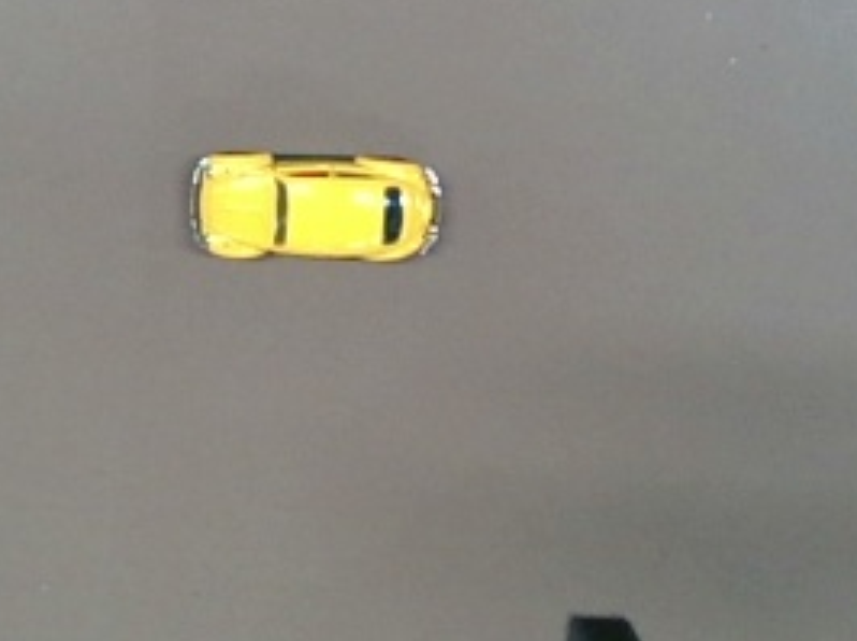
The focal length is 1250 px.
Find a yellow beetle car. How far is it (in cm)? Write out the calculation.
Pixel: (259, 201)
Endpoints: (191, 203), (439, 210)
Span in pixels = √((439 − 191)² + (210 − 203)²) = 248 px
Real span ≈ 11.1 cm
Distance from the camera = focal length × real span / span in pixels = 1250 × 11.1 / 248 = 55.9 cm
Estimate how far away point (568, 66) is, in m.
0.576
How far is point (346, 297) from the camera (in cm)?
59.1
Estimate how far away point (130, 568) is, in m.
0.607
